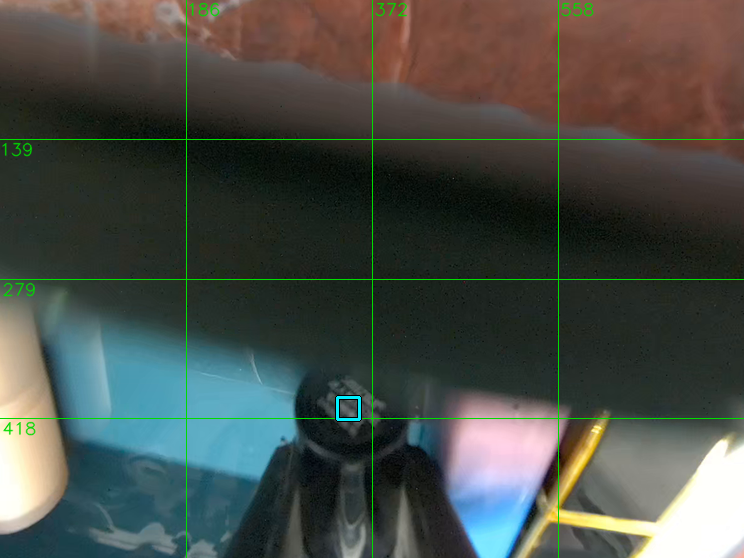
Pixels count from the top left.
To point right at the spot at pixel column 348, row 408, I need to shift 0.0 cm to the left and 2.5 cm up.
